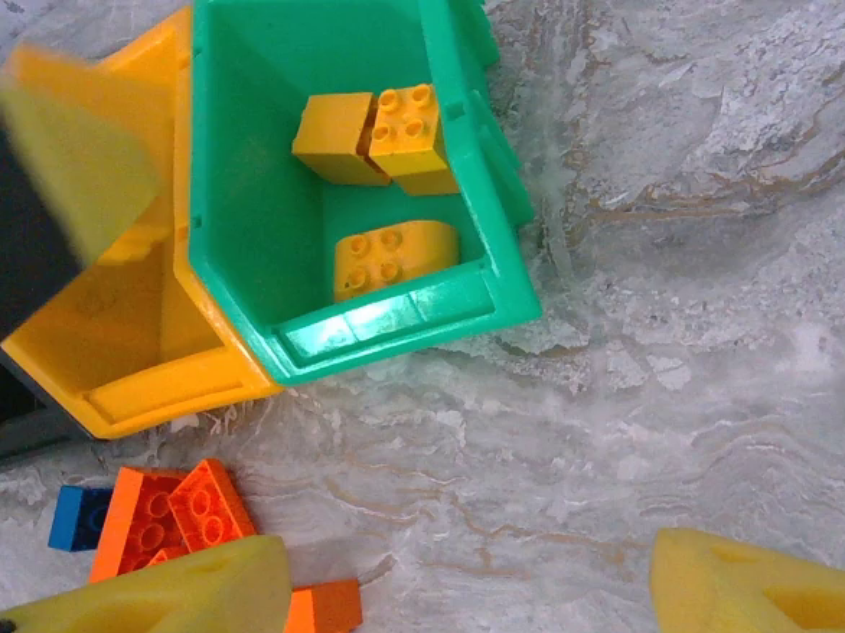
**Calculate the gripper-frame translation, excluding approach, that aligns the gripper with the green bin located at column 270, row 222.**
9 cm left and 1 cm up

**Is the blue brick located at column 81, row 508 positioned less than 40 cm from the arm's fingertips? (Y/N)**
Y

**Distance between end-effector fingertips and the yellow-orange bin located at column 133, row 346?**
29 cm

**For this image, determine the depth of the green bin located at column 270, row 222.**
25 cm

